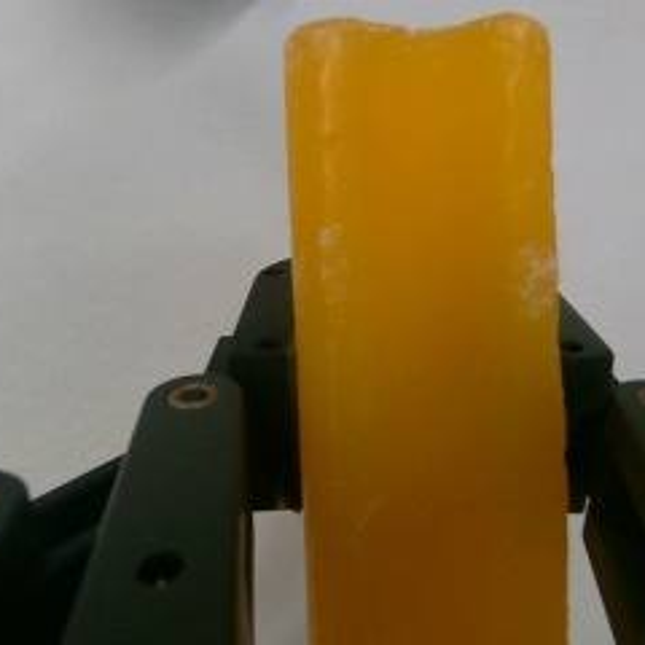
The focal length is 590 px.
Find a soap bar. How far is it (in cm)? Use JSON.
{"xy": [417, 106], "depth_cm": 7.3}
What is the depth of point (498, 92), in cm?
7.3
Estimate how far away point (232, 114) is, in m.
0.188
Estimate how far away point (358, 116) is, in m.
0.072
